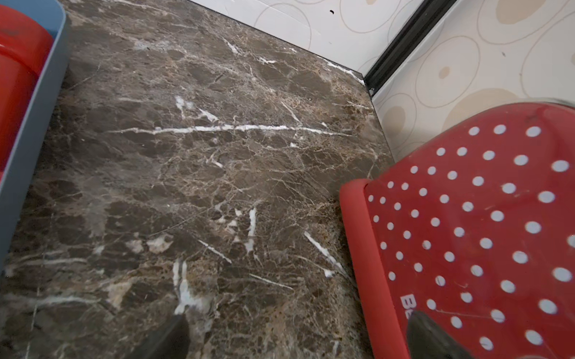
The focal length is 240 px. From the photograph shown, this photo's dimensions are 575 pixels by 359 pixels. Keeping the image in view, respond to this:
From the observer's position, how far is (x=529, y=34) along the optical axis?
0.297 metres

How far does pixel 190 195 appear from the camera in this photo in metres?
0.208

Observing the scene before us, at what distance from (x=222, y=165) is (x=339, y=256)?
143mm

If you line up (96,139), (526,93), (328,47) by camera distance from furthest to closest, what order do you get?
(328,47) > (526,93) > (96,139)

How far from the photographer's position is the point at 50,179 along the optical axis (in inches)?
6.76

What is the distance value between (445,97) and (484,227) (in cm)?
31.0

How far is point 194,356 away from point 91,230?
0.103 metres

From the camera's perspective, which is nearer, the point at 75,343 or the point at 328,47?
the point at 75,343

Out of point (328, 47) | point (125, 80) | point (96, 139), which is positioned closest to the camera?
point (96, 139)

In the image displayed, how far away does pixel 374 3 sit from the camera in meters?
0.410

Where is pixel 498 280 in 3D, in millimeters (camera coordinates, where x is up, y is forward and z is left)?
(-55, 135, -124)

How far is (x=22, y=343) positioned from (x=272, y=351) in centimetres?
14.1

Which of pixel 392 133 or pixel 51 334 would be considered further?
pixel 392 133

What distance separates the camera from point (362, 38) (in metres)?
0.453

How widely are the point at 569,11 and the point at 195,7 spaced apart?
1.476ft

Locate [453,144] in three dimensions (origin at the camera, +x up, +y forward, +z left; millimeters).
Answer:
(24, 177, -124)

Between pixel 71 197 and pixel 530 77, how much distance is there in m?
0.480

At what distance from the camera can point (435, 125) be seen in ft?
1.292

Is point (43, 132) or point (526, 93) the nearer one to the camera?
point (43, 132)

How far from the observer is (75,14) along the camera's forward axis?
24.8cm

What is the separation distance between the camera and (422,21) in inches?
16.19

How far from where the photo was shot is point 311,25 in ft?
1.397

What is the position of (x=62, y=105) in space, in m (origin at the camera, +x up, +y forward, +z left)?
(0.054, 0.200, 0.176)
